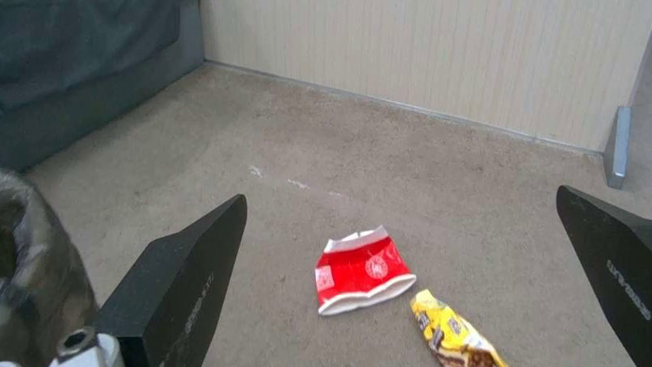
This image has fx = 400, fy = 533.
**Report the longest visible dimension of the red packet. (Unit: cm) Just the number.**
15.2

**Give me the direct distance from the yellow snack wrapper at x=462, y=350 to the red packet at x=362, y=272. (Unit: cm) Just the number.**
19.1

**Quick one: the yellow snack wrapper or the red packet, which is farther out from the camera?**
red packet

